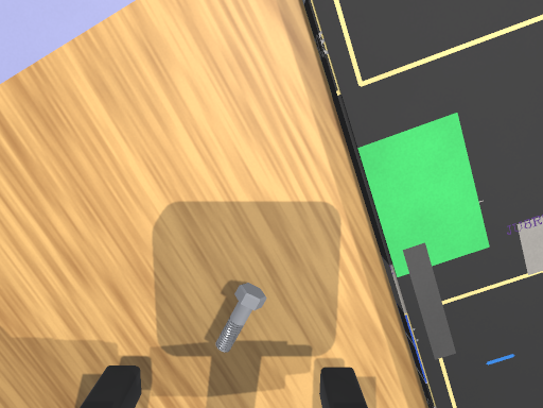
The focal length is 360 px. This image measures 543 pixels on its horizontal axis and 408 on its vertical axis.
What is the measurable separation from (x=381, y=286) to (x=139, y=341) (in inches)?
3.63

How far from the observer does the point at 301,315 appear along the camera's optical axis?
0.438 ft

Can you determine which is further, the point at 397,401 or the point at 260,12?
the point at 397,401

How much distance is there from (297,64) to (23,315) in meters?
0.132

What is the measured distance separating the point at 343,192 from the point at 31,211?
108mm

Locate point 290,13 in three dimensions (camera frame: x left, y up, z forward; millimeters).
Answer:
(-6, 59, 111)

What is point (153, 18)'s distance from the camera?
0.366 ft

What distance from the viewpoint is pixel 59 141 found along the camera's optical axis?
0.391 ft

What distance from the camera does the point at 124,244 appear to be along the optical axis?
0.417ft

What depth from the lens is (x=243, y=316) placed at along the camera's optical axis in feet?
0.410

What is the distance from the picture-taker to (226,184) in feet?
0.403

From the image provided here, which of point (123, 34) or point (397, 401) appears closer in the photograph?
point (123, 34)

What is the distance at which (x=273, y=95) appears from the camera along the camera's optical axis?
11.7 cm

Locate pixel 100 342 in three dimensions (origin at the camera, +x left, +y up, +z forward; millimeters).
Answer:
(64, -52, 135)

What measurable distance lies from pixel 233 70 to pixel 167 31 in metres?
0.024

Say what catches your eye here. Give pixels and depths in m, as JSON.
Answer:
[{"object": "bolt", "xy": [246, 303], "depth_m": 0.122}]

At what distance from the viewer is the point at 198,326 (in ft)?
0.440
